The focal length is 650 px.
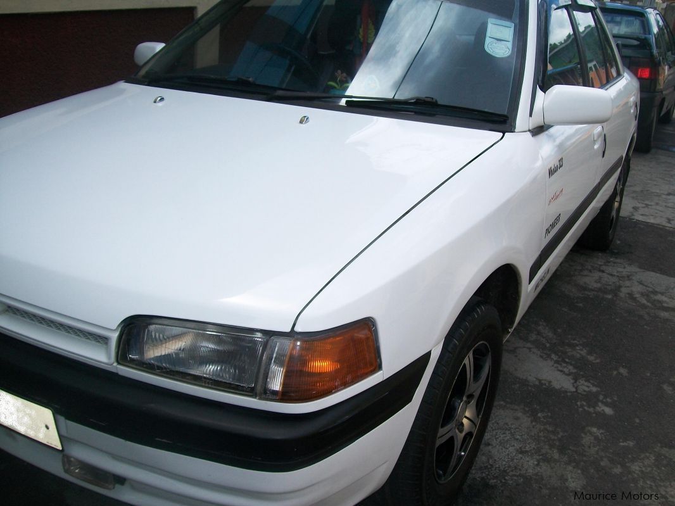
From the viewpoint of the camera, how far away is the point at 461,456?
84.9 inches

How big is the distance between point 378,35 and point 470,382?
4.37ft

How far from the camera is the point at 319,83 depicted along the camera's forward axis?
246 cm

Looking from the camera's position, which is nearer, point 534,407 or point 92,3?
point 534,407

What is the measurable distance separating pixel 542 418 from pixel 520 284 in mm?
716

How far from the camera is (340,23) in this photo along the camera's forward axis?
2600 millimetres

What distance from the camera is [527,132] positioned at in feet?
7.41

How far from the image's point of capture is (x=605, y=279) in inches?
162

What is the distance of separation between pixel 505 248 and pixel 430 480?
28.7 inches

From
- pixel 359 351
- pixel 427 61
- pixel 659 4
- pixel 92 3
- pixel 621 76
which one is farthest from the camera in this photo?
pixel 659 4

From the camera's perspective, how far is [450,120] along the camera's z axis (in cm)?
222

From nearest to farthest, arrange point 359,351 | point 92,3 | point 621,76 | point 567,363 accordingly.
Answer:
point 359,351
point 567,363
point 621,76
point 92,3

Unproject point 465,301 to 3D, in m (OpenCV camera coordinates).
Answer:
(0.35, 0.13, 1.77)

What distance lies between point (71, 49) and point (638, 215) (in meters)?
4.87

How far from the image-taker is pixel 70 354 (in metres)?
1.51

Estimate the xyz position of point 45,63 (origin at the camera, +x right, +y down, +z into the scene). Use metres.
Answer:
(-2.25, -1.46, 4.98)

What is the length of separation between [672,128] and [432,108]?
9.68m

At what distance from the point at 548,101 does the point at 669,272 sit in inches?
102

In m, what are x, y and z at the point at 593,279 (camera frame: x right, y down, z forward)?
(1.62, 0.17, 4.11)

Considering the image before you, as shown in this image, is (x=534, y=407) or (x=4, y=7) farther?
(x=4, y=7)

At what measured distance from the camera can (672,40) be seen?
9688 millimetres

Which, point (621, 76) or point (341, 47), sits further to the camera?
point (621, 76)

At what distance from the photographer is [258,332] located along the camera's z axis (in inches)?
55.1
